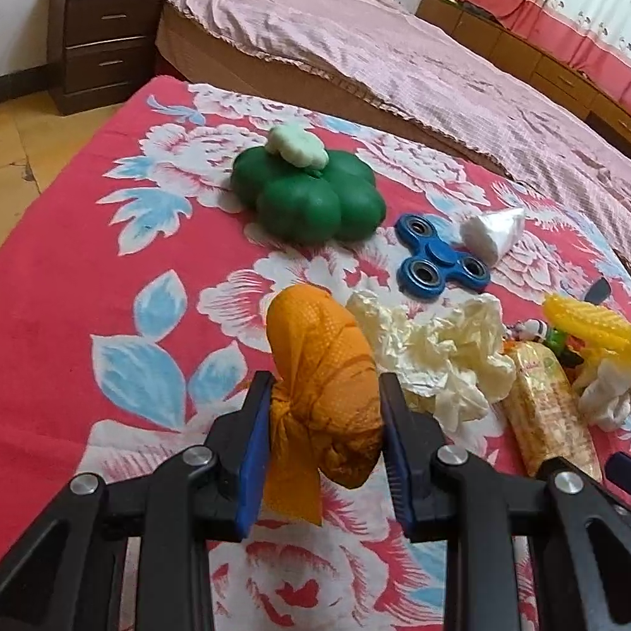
Operator: Would pushing the gold snack wrapper away from the green flower-shaped toy send it rightward in this image?
Robot: yes
Operator: Suppose the robot spins its wrist half a turn around the camera's viewing axis. Would the green flower-shaped toy then appear right or left of the blue fidget spinner?
Robot: right
Operator: If you reflected this image in a mirror held along its side edge, would the reflection show the blue fidget spinner to the right or left of the gold snack wrapper?
Robot: right
Operator: In a y-up frame laid over the photo, is the y component of the offset vector from the gold snack wrapper toward the white roll negative or positive?
Robot: positive
Operator: Would a student be correct in claiming the camera is closer to the white roll than to the gold snack wrapper?
Robot: no
Operator: The white roll sits toward which compass direction, east or west, if this photo was taken with the camera level and looking north?
Robot: east
